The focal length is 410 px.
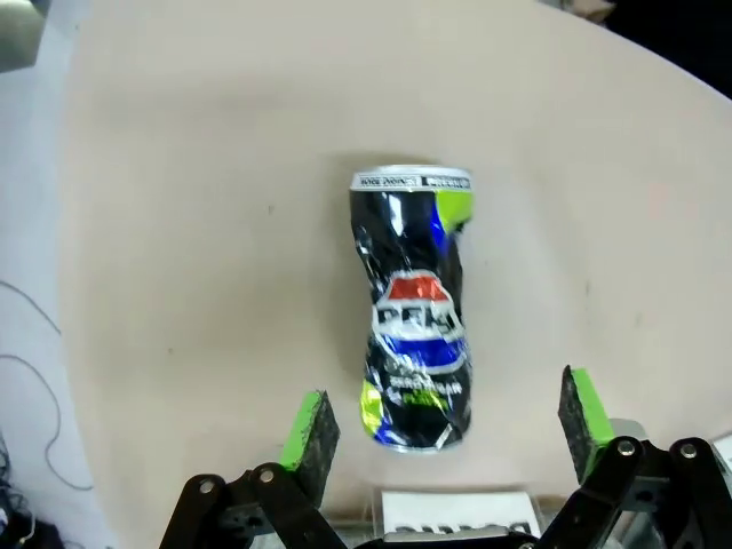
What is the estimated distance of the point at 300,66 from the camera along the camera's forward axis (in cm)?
19.1

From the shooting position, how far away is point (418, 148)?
20.7cm

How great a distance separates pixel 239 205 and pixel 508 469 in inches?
9.71

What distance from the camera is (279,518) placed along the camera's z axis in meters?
0.077

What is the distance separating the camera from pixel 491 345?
237mm

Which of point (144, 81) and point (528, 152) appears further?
point (528, 152)

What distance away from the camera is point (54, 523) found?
233mm

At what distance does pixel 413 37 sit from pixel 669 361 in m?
0.300

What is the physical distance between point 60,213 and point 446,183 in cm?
20.8

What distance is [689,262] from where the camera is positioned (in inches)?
9.74

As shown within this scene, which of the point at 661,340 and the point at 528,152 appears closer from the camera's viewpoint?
the point at 528,152

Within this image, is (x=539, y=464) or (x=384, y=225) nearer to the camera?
(x=384, y=225)

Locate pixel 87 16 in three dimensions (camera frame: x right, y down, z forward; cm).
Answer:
(-16.1, -15.3, 16.5)

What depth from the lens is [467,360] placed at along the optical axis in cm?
19.2

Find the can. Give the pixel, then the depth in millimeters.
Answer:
(414,307), 176 millimeters

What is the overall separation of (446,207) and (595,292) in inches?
5.55

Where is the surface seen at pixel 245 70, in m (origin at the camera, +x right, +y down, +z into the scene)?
(-0.062, -0.108, 0.188)

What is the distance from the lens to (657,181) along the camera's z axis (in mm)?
230
